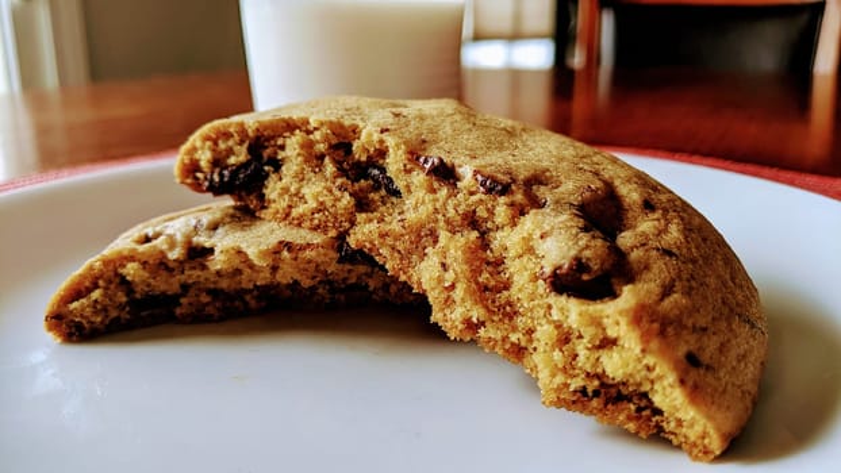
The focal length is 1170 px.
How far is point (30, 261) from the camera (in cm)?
20.0
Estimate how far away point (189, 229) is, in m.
0.184
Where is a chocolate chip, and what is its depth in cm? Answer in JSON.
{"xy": [580, 281], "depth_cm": 14.8}
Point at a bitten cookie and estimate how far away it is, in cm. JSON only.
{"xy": [517, 252], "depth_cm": 15.8}
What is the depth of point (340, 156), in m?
0.183
